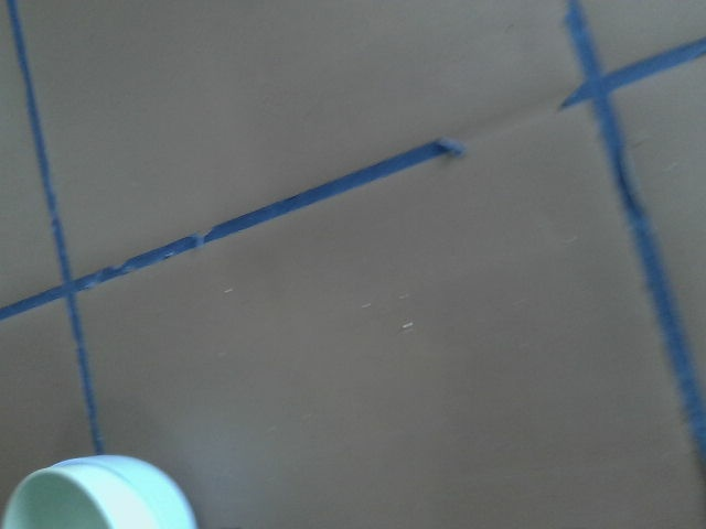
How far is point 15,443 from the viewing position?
16.55 inches

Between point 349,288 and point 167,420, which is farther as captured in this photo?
point 167,420

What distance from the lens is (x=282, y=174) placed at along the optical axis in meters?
0.349

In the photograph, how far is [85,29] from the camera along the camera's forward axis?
1.339 feet

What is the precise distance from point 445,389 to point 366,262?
0.303 feet

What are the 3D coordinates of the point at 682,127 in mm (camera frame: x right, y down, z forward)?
(177, -73, 274)

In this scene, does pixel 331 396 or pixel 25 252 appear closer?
pixel 331 396

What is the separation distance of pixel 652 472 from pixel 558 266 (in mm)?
121

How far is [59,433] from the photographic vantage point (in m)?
0.406

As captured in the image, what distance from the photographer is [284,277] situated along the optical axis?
1.138 ft

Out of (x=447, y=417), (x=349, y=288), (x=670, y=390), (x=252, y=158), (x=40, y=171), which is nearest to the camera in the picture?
(x=670, y=390)

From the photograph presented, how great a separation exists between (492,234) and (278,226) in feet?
0.465

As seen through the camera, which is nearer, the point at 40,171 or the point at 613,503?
the point at 613,503

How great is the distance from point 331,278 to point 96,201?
20.6 cm

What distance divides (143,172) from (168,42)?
99 millimetres

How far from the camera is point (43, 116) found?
42.0cm

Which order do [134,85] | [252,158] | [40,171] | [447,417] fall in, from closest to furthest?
[447,417]
[252,158]
[134,85]
[40,171]

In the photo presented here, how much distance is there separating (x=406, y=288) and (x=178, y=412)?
19.3 centimetres

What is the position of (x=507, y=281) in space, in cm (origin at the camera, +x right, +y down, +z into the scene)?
(9.0, 1.1, 30.0)

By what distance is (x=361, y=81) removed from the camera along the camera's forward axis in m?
0.332

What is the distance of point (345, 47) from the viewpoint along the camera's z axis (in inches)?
13.24

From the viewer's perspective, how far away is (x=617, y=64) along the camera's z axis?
0.285 metres

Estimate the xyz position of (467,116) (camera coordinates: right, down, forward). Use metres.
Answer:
(0.069, -0.089, 0.310)
